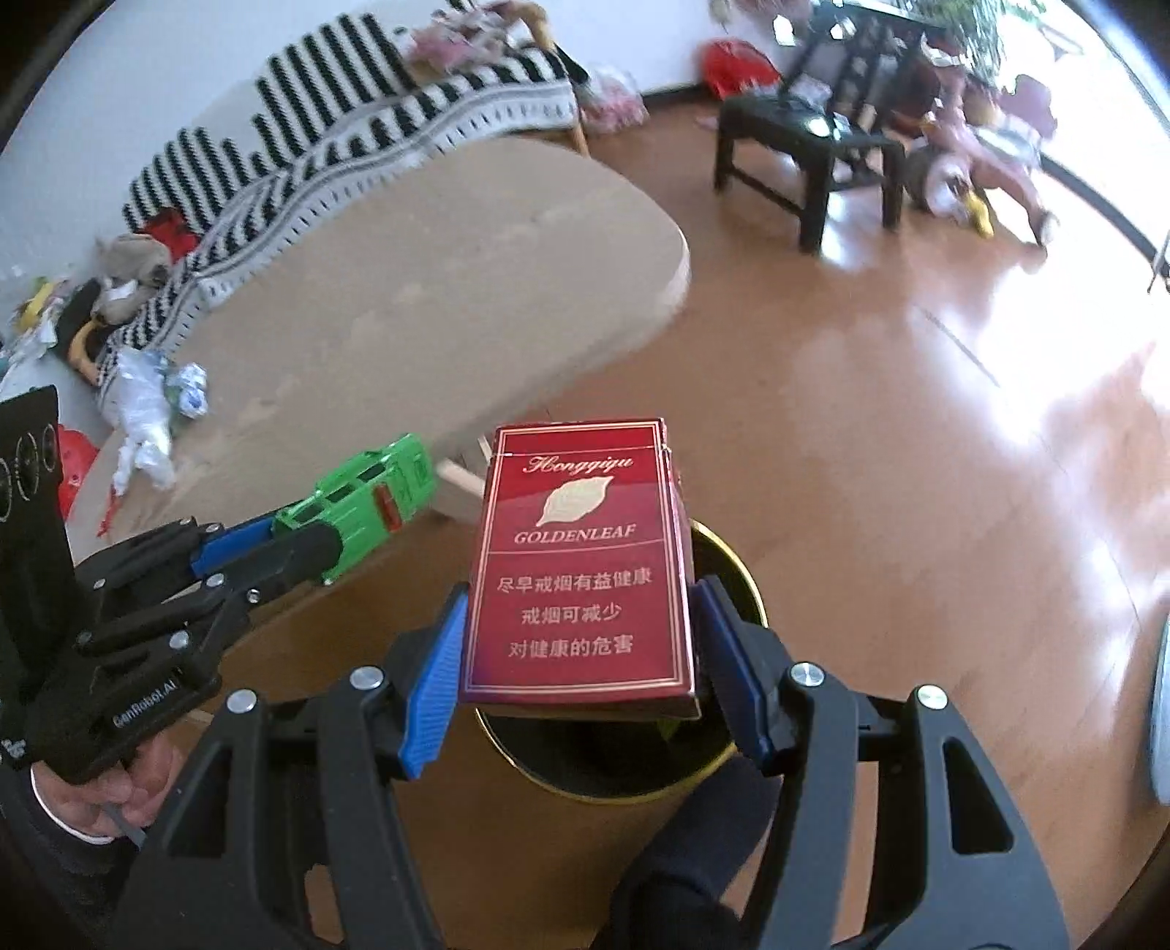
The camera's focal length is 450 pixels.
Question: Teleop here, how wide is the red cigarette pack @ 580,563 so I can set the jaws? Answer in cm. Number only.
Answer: 5.3

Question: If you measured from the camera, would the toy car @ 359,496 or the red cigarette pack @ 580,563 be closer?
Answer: red cigarette pack

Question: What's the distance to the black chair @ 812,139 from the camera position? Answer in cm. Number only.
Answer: 65.6

